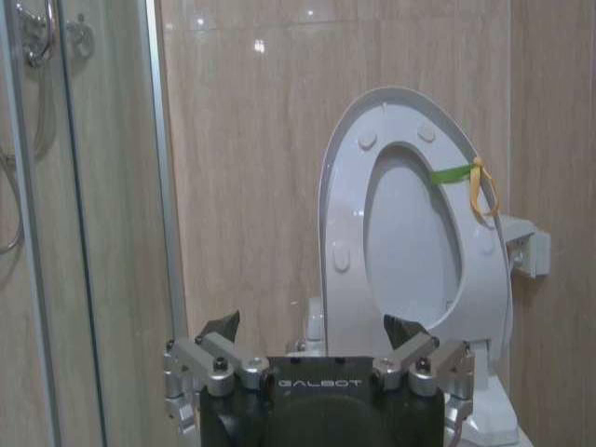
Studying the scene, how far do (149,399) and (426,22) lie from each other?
1189 mm

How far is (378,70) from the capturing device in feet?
3.058

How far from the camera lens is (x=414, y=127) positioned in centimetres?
65.8

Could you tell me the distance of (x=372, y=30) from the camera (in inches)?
36.72

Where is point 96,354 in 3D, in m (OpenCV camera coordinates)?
(-0.405, 0.185, 0.594)

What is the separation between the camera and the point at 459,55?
94.3 centimetres

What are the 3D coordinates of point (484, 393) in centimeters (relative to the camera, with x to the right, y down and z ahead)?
(38.5, 25.9, 63.5)

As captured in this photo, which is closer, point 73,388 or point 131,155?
point 73,388

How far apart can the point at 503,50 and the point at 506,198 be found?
35.1 centimetres

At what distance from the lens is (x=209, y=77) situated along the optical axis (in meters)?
0.929

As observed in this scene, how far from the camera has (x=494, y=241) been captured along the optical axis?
607mm

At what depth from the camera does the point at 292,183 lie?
941 millimetres

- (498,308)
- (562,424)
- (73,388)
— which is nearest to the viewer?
(73,388)

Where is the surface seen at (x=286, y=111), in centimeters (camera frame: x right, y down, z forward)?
(-4.8, -27.1, 92.9)

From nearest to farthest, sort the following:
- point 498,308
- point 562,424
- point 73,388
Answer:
point 73,388 → point 498,308 → point 562,424

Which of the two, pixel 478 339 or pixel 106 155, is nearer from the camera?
pixel 478 339

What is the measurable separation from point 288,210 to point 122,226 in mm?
453

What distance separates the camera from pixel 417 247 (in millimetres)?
673

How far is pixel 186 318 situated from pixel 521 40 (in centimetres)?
121.4

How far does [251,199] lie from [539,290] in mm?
882

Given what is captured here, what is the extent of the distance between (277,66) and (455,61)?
0.558 meters

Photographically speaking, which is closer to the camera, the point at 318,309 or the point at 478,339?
the point at 478,339

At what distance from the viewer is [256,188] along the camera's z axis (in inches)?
36.98
